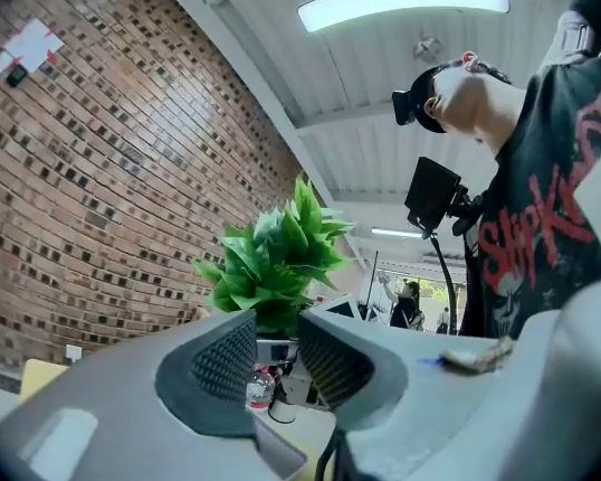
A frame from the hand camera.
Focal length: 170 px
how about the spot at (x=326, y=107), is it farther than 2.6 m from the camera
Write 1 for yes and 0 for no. 0
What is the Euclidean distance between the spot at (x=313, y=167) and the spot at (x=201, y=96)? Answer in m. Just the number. 1.543
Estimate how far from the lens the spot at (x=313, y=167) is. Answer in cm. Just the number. 208.8
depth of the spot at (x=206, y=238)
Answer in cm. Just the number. 106.7
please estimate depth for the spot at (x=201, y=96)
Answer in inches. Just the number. 30.7
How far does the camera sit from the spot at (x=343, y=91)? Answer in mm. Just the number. 1223
